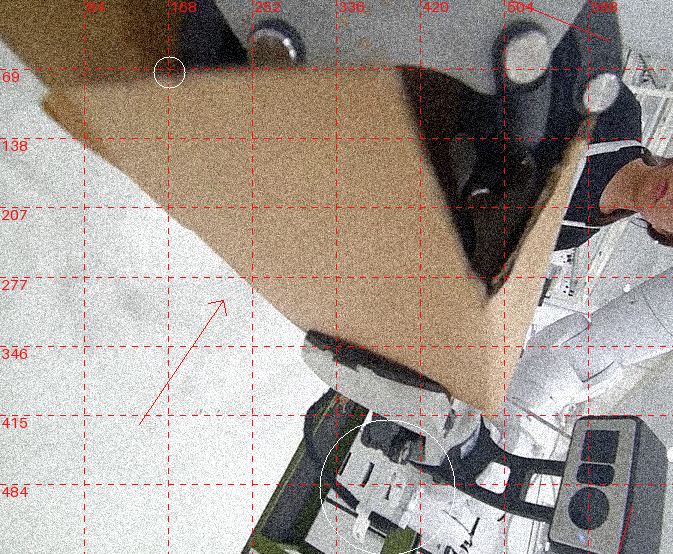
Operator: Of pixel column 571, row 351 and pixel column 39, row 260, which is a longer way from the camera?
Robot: Pixel column 571, row 351.
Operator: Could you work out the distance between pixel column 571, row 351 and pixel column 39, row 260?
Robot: 50.1 centimeters.
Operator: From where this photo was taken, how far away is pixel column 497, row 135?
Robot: 6.7 centimeters.
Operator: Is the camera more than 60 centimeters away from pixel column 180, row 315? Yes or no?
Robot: No.
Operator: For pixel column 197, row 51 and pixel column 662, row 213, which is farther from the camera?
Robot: Pixel column 662, row 213.
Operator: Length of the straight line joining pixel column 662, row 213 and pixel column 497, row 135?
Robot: 76.6 centimeters.
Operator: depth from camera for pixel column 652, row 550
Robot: 10.7 centimeters.
